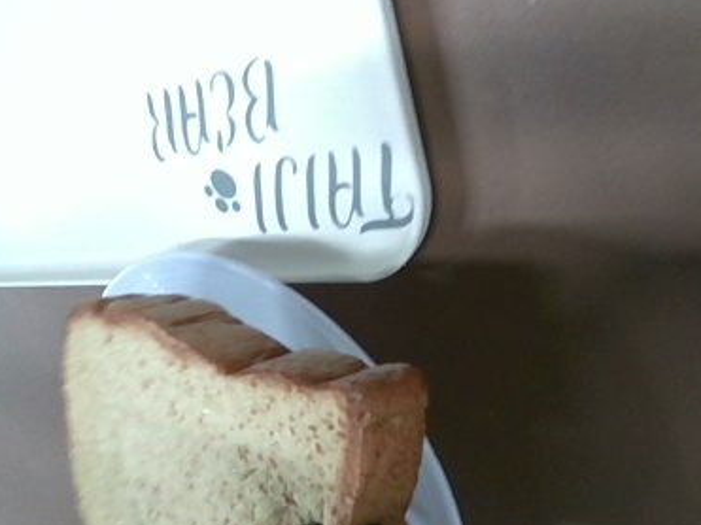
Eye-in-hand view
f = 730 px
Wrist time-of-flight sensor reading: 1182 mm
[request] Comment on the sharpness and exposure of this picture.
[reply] The picture is slightly soft and grainy, with the white surface at the upper left looking overexposed.
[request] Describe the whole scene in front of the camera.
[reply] A thick piece of bread with a brown crust rests on a pale plate at the bottom of the view. Beside it is a white item with rounded corners and grey lettering that appears upside down. Both sit on a dark brownish surface.
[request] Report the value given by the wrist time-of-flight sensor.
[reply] 1182 mm
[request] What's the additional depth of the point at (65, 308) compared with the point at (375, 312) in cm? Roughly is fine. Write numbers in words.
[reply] Fifteen centimetres
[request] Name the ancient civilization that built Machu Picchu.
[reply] Machu Picchu was built by the Inca civilization.
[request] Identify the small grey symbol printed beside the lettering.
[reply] It is a paw print.
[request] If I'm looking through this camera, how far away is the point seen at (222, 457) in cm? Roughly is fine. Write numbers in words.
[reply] Seventeen centimetres
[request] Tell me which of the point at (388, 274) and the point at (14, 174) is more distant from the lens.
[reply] The point at (14, 174)
